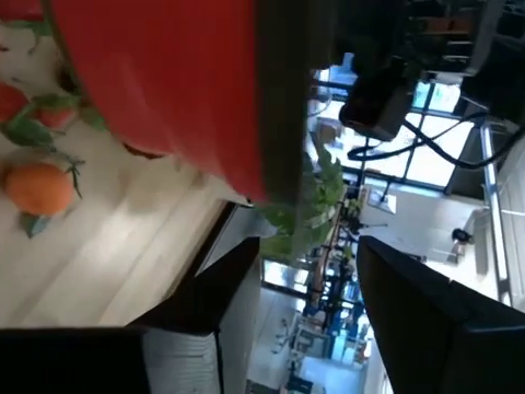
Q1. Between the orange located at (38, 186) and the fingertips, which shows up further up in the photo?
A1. The orange located at (38, 186) is further up in the photo.

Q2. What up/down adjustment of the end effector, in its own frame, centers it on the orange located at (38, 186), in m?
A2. Move the gripper 0.031 metres down.

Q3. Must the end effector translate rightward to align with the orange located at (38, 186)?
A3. No

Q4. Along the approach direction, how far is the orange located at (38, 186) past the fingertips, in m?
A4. 0.154 metres more.

